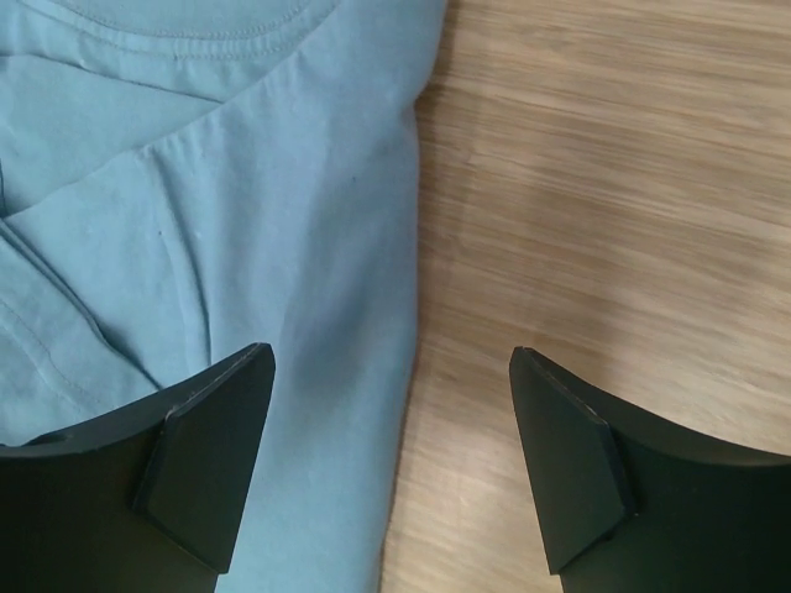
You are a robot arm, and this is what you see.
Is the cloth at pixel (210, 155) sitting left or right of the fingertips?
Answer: Left, no doubt.
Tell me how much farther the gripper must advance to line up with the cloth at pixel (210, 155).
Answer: Around 0.07 m to go.
